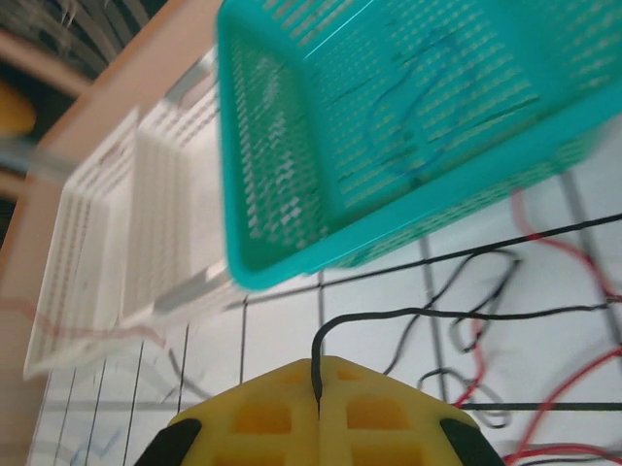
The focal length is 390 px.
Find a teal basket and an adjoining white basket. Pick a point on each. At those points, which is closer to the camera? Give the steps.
Teal basket: pixel (383, 118), depth ~ 35.2 cm
Adjoining white basket: pixel (137, 254), depth ~ 43.8 cm
Compare the depths: 35.2 < 43.8
Closer: teal basket
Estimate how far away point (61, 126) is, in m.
0.74
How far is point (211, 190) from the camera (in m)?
0.51
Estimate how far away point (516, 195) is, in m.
0.26
